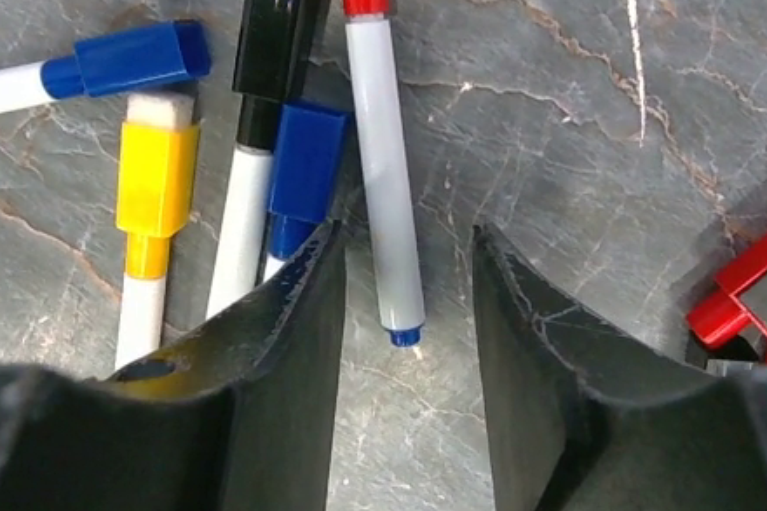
Looking at the angled blue cap at (166, 53), how wide is it in millimeters?
12
Quick question, how long is the angled blue cap at (166, 53) in millimeters?
35
what is distance of the yellow-capped pen to the camera
(in millimeters)
141
